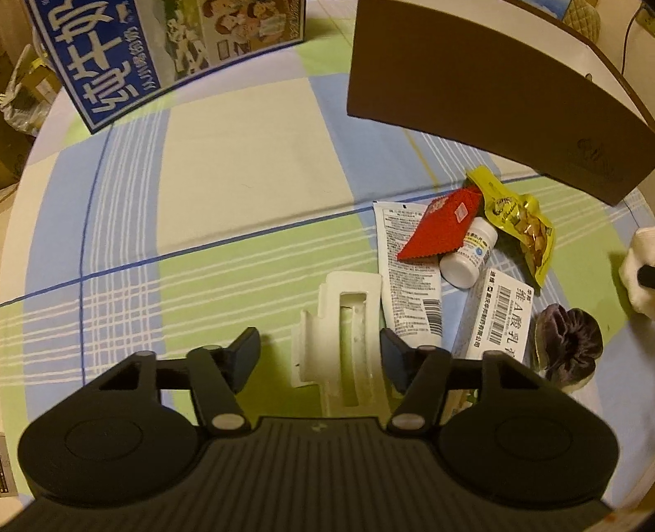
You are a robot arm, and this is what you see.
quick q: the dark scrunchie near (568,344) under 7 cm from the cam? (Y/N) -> N
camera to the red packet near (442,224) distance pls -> 17.4 cm
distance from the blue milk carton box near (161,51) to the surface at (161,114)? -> 7.0 cm
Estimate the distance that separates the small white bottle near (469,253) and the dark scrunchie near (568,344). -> 9.5 cm
